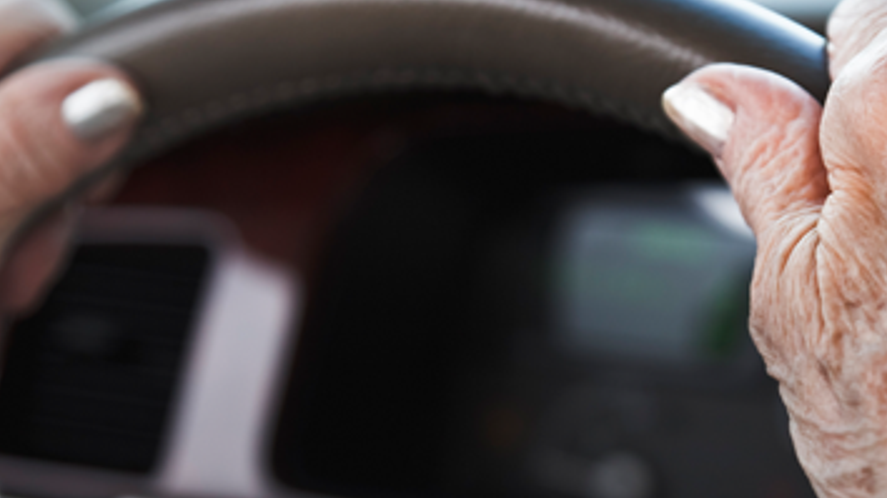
> Please tell me how long the air vent located at (101, 359) is.
About 0.103 m, I think.
> Looking at the picture, what's the actual width of the air vent located at (101, 359)?
Probably around 0.067 m.
> Order the leather steering wheel cover located at (432, 36) and the air vent located at (101, 359) by distance to the camera: which is closest?
It's the leather steering wheel cover.
> Work out how far the leather steering wheel cover located at (432, 36) is from the air vent located at (101, 359).
Roughly 0.354 m.
